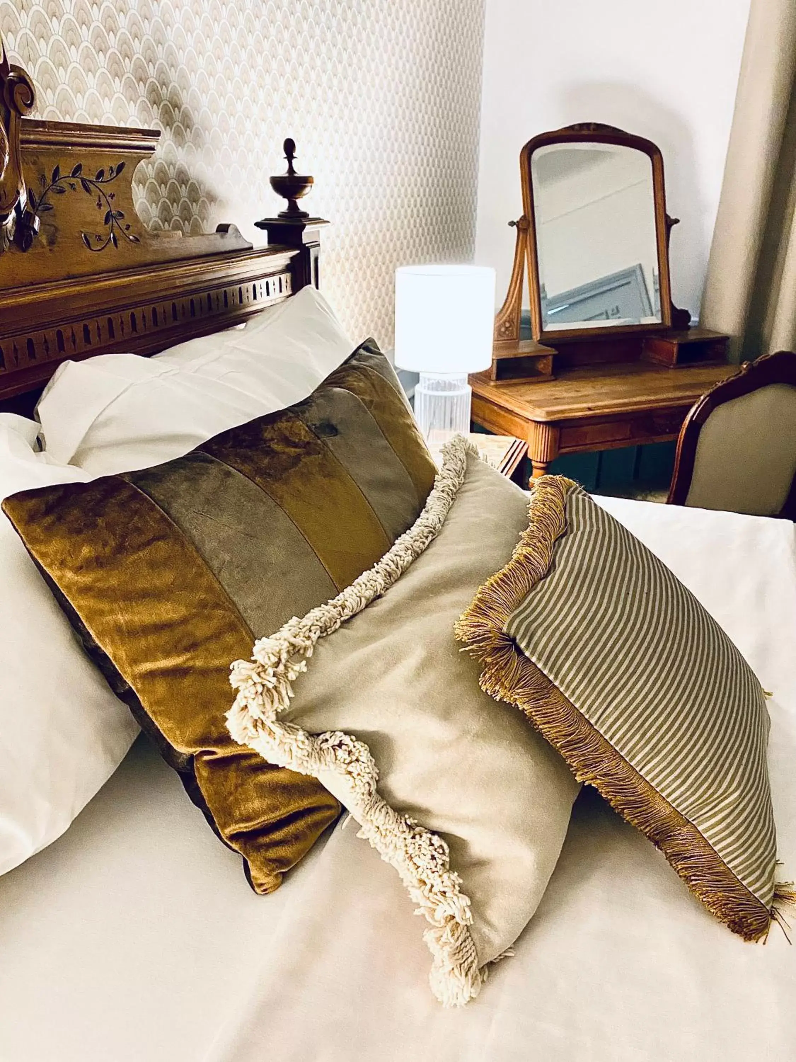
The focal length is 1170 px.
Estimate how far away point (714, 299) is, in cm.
345.8
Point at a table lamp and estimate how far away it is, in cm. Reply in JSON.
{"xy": [444, 338], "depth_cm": 254.9}
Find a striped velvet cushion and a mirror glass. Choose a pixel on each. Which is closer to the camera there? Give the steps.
Striped velvet cushion: at (636, 696), depth ≈ 124.3 cm
Mirror glass: at (594, 236), depth ≈ 326.4 cm
Comparison: 124.3 < 326.4
Closer: striped velvet cushion
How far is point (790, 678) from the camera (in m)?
1.620
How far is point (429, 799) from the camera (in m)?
1.203
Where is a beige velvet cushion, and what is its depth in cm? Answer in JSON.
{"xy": [429, 733], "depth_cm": 119.9}
